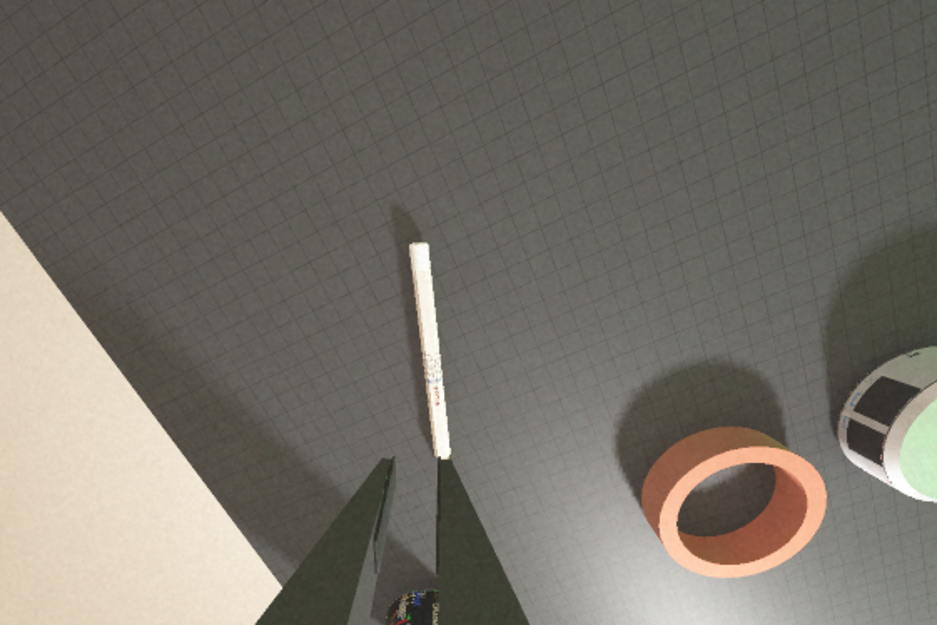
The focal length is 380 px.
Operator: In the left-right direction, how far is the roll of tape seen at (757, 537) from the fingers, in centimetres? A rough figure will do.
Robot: Right: 22 cm
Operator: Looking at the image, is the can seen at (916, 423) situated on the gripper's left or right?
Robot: Right
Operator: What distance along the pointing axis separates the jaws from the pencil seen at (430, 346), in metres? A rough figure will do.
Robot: 0.09 m
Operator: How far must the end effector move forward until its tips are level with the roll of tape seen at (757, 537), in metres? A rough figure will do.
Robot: 0.08 m
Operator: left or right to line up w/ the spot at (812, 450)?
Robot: Right
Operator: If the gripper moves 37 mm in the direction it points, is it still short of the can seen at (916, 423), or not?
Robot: Yep
